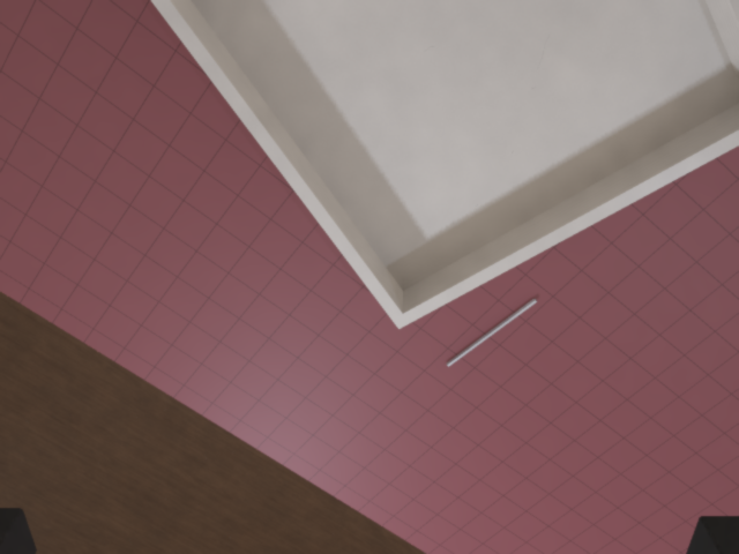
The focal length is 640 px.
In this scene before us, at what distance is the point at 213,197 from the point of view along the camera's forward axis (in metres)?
0.369

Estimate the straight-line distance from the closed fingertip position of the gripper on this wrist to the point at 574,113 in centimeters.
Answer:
28.8

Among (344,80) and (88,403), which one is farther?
(88,403)

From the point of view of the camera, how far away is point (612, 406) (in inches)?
16.57

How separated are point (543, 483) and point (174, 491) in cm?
151.8

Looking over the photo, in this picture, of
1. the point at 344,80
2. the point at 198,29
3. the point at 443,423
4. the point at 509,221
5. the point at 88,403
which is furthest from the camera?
the point at 88,403

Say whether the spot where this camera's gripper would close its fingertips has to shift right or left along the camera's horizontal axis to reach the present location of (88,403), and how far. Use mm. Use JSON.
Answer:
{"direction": "left", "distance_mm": 715}

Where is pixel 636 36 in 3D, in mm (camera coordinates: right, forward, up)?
(132, 314, 119)

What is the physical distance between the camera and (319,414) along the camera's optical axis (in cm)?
43.7

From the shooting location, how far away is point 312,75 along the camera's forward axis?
0.331m

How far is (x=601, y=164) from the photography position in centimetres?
34.4

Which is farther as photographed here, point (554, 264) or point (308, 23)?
point (554, 264)

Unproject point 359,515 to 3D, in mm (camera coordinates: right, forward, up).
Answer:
(-27, 1754, -655)

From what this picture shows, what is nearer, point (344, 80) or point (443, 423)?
point (344, 80)

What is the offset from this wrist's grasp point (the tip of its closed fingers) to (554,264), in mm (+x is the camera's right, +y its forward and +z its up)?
(110, 280, 46)

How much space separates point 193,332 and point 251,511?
1.507 m

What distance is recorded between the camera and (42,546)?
188.4cm

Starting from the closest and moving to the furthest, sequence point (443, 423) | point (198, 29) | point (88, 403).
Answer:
1. point (198, 29)
2. point (443, 423)
3. point (88, 403)

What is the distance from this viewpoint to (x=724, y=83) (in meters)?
0.322

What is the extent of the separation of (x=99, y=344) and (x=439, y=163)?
251 millimetres

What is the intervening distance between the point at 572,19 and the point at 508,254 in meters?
0.121

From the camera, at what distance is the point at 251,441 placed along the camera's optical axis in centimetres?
45.2

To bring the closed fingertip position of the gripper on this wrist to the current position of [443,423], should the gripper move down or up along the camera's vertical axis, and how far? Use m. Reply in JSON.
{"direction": "down", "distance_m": 0.061}

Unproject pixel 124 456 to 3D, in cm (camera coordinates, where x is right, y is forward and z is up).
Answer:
(-65.4, 170.2, -47.9)

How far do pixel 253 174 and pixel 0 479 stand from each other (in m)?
1.809

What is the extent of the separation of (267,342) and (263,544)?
1.606m

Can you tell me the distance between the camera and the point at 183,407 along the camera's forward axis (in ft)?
5.299
